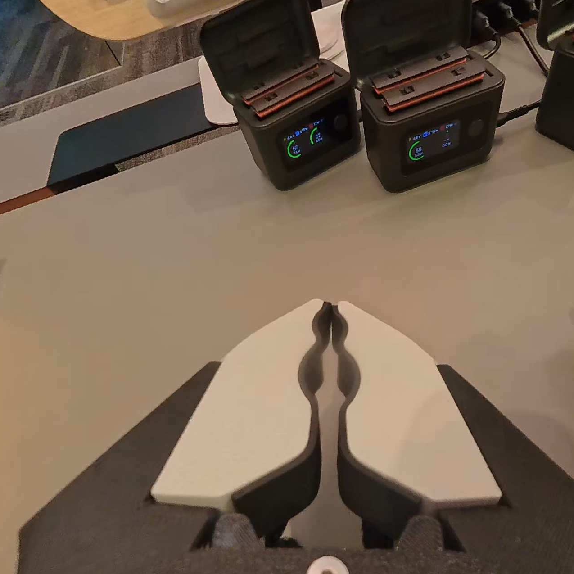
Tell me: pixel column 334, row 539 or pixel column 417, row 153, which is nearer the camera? pixel column 334, row 539
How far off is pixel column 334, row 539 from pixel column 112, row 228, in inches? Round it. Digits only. 11
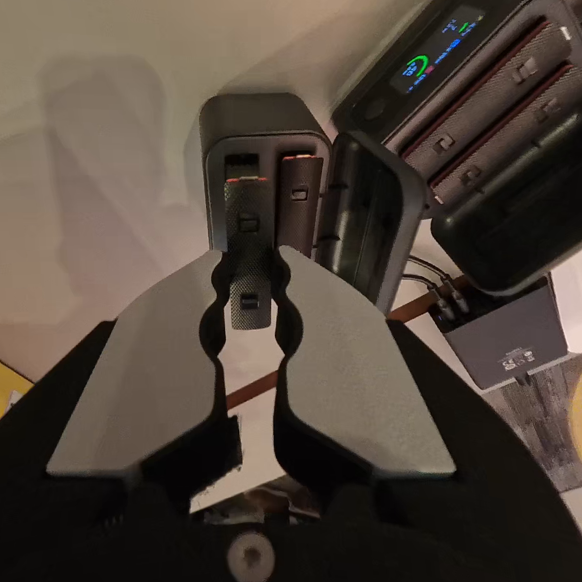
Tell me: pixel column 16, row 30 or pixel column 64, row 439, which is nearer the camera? pixel column 64, row 439
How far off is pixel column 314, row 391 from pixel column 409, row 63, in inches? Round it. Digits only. 5
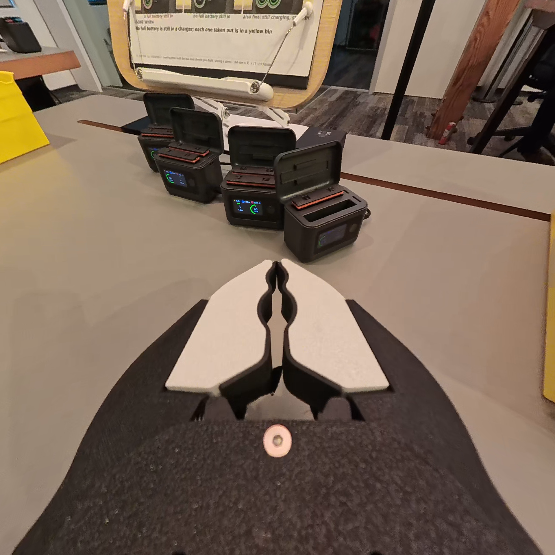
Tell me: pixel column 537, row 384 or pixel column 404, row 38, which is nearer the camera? pixel column 537, row 384
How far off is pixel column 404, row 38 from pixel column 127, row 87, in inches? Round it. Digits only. 146
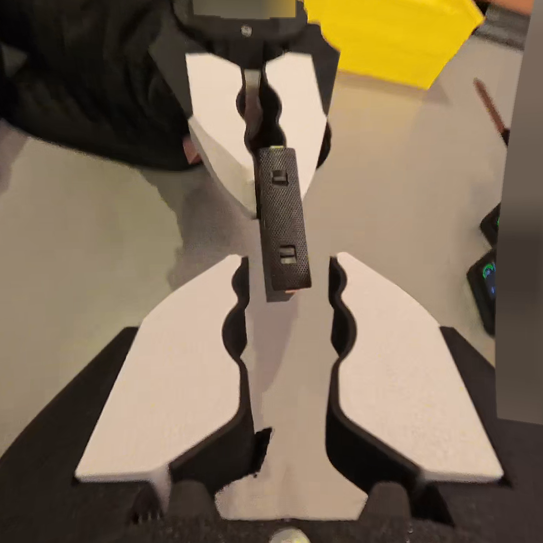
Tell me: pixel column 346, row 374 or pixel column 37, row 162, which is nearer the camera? pixel column 346, row 374
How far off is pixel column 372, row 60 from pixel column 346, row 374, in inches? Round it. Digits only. 22
